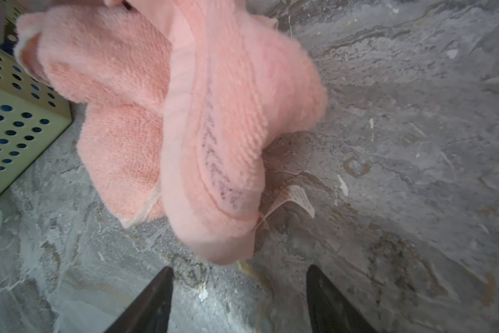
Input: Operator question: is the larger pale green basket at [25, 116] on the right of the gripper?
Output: no
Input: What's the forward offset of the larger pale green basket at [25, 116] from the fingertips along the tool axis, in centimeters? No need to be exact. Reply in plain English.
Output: Approx. 16 cm.
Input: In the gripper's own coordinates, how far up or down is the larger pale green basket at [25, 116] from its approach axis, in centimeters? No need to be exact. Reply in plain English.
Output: 4 cm up in the tool frame.
